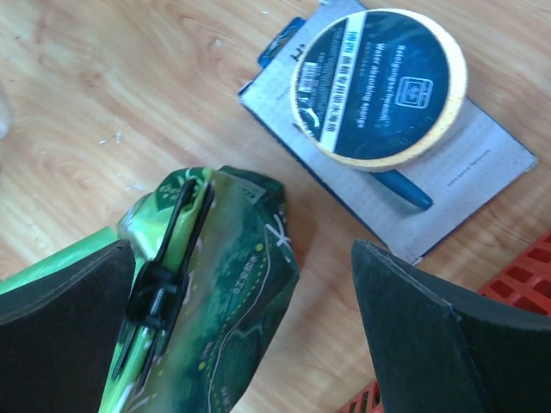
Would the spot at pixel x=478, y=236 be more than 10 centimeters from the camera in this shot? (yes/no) yes
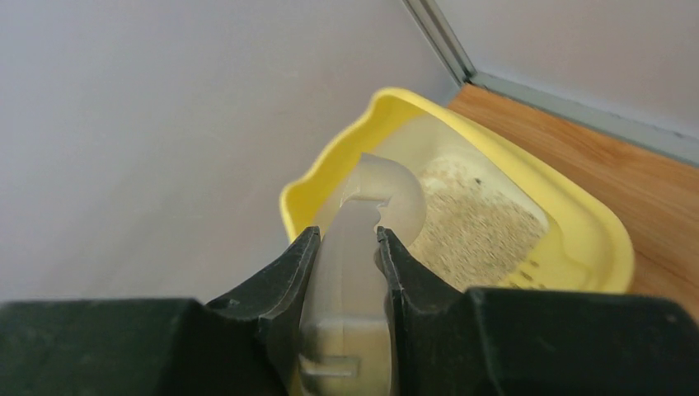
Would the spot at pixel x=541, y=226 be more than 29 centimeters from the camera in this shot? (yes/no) yes
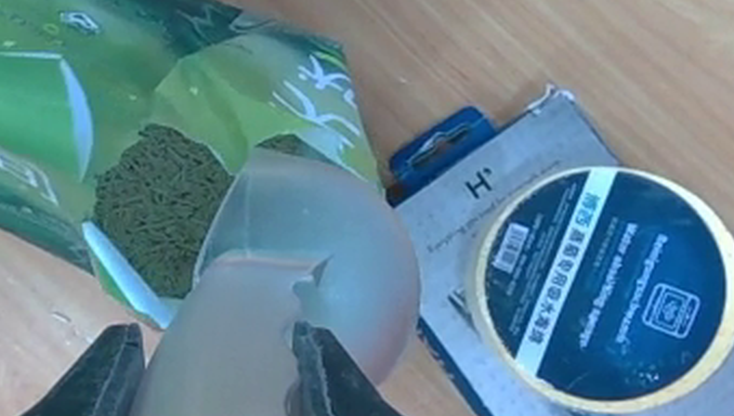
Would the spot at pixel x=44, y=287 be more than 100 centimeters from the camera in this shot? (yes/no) no
